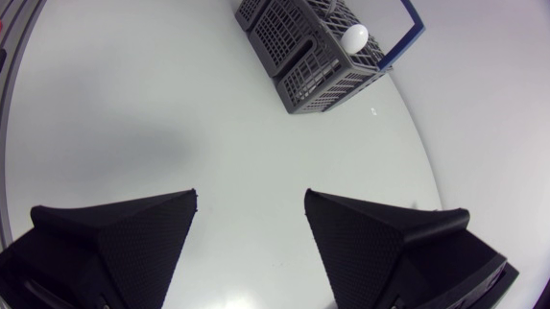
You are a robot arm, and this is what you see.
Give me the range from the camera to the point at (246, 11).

29.5 centimetres

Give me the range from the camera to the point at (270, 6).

25.1 centimetres

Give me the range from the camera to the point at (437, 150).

55.9 centimetres

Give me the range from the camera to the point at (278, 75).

29.2 centimetres

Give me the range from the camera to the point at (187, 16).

26.2 centimetres

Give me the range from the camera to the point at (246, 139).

24.6 centimetres

